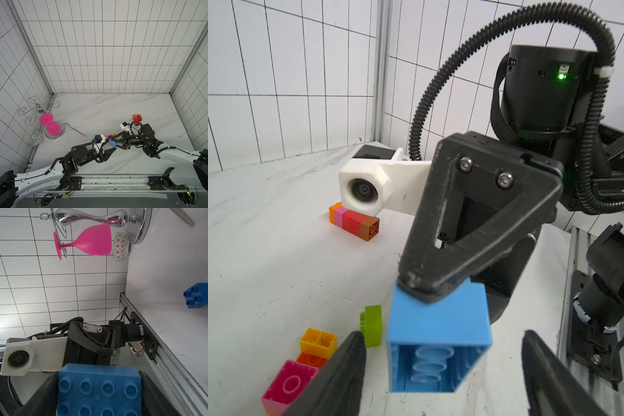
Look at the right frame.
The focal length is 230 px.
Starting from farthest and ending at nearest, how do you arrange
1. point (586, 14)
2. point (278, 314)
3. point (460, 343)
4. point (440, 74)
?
point (278, 314), point (440, 74), point (586, 14), point (460, 343)

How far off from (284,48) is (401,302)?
0.683m

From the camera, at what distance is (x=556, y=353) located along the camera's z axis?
11.92 inches

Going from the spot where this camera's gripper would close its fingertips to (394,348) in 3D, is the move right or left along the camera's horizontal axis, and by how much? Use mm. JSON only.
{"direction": "left", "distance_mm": 18}

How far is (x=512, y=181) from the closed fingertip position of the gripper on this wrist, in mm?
70

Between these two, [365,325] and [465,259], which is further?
[365,325]

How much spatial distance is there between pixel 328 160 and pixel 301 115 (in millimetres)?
132

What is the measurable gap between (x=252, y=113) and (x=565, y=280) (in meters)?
0.749

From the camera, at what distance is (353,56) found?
70.6 cm

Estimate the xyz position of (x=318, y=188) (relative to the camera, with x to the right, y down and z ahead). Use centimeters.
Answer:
(-20.5, -3.8, 53.1)

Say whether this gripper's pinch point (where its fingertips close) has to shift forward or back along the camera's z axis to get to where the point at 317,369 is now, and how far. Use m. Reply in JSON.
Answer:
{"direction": "forward", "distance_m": 0.136}

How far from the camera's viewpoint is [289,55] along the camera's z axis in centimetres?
58.5

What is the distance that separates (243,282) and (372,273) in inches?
6.33

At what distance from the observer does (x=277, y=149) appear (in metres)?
0.641

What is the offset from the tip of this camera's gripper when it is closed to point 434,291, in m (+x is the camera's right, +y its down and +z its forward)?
(-0.005, -0.025, -0.019)

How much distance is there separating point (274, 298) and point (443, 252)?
311 mm

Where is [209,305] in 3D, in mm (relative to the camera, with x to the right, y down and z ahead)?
(-234, 105, 298)

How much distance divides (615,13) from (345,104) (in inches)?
27.39

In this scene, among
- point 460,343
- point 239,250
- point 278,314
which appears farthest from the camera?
point 239,250

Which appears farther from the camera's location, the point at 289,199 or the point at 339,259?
the point at 289,199

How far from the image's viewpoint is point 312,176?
1.864ft

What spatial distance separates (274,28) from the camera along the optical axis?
1.785ft

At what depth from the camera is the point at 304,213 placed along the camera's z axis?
1.502 feet

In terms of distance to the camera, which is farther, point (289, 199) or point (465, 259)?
point (289, 199)

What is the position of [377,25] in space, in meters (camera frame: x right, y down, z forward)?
(-0.112, -0.519, 0.728)

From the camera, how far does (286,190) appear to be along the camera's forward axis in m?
0.507

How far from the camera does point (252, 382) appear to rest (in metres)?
0.244
